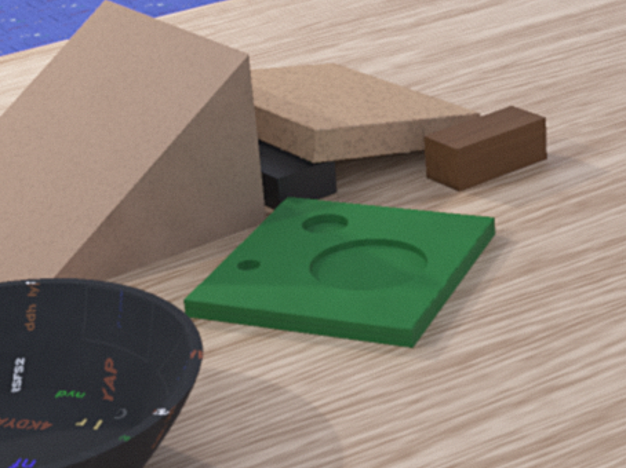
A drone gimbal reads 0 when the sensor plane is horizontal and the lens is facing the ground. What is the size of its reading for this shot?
about 65 deg
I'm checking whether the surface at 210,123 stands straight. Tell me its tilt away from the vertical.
about 0 deg
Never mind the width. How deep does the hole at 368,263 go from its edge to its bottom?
about 0.003m
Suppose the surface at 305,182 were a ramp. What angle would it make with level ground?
about 90 deg
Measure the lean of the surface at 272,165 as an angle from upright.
about 90 deg
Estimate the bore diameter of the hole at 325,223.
about 0.021m
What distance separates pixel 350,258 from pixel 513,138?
about 0.123m
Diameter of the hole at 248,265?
about 0.010m
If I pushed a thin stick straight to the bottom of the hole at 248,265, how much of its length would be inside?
about 0.004m
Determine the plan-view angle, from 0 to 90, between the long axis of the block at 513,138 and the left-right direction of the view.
about 35 deg
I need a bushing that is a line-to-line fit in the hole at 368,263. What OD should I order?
about 0.049m
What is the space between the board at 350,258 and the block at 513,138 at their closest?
about 0.040m
